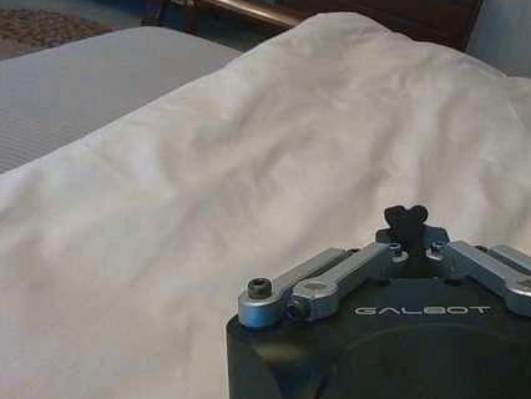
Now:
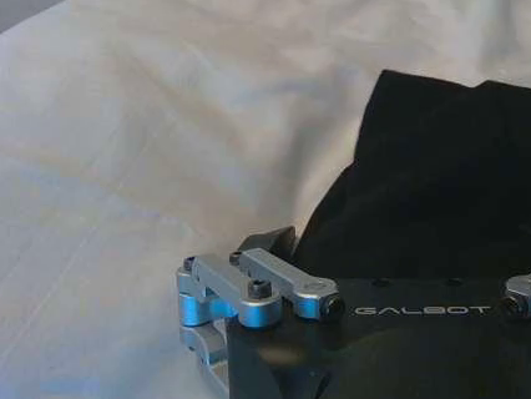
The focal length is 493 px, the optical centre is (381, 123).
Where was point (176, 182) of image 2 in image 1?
out of view
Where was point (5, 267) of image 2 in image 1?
out of view
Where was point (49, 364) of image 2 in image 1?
out of view
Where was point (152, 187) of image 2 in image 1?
out of view
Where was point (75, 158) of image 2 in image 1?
out of view
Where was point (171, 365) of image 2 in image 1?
out of view
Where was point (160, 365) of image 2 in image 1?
out of view
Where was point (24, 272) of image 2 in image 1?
out of view
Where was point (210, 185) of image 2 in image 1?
out of view
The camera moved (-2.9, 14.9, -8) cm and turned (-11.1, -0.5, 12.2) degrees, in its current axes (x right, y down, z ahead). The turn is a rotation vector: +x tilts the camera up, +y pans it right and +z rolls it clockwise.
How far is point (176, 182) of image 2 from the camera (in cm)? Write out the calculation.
Match in image 1: out of view, so can't triangulate
Depth ≈ 19.4 cm
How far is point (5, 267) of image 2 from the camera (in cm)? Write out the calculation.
Match in image 1: out of view, so can't triangulate
Depth ≈ 14.7 cm
